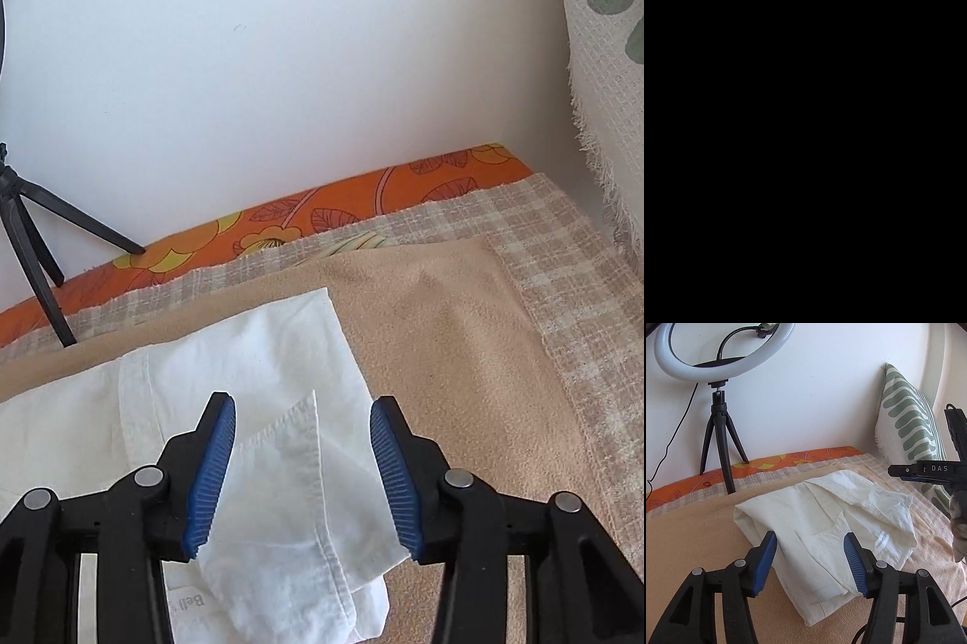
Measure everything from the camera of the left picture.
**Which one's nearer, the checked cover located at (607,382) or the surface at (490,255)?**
the checked cover located at (607,382)

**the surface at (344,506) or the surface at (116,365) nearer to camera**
the surface at (344,506)

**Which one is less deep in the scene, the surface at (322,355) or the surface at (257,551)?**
the surface at (257,551)

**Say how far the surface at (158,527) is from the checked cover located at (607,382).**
248 millimetres

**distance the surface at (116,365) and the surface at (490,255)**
273 millimetres

